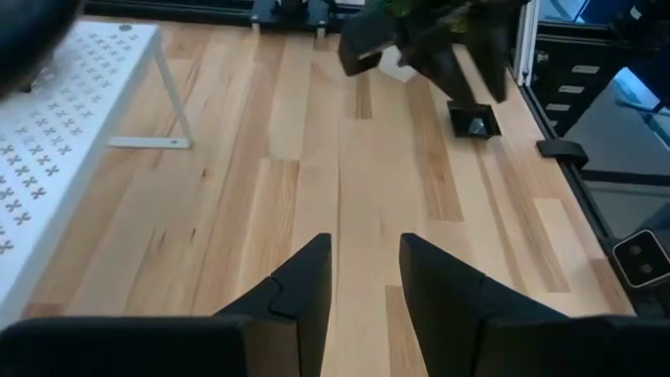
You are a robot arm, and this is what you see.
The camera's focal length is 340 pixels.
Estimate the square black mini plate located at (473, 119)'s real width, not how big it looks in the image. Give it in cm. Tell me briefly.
The breadth of the square black mini plate located at (473, 119) is about 5.7 centimeters.

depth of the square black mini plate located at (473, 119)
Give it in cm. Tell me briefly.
From the lens, the square black mini plate located at (473, 119) is about 44.6 centimeters away.

